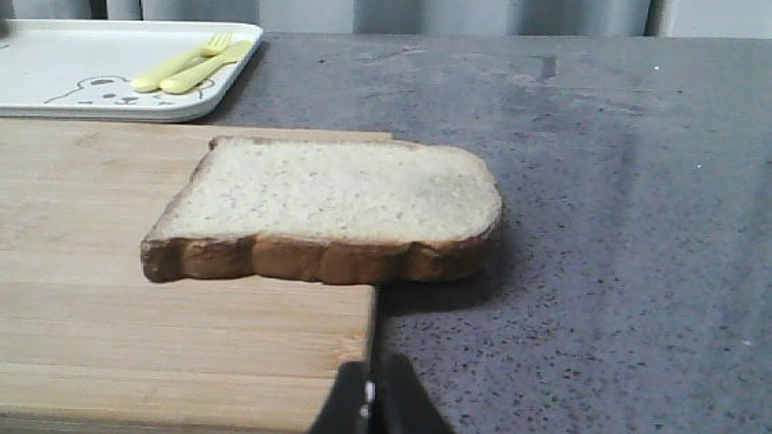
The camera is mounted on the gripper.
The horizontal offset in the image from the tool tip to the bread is 1.8 centimetres left.
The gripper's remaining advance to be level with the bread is 15.6 centimetres.
